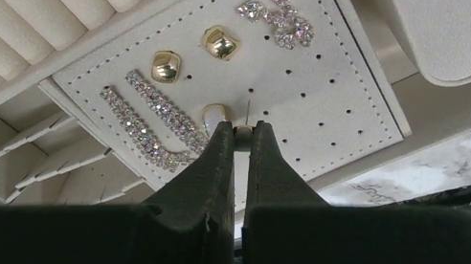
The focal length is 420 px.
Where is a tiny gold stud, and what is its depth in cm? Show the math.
Pixel: (166, 69)
Opposite edges: (164, 83), (168, 50)
Size in pixels = sqrt((168 - 164)**2 + (83 - 50)**2) = 33 px
Actual size ~ 1.2 cm
Distance from the camera = focal length * actual size / size in pixels = 420 * 1.2 / 33 = 15.3 cm
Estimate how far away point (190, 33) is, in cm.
14.2
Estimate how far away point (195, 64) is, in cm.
14.8
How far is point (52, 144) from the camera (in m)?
0.21
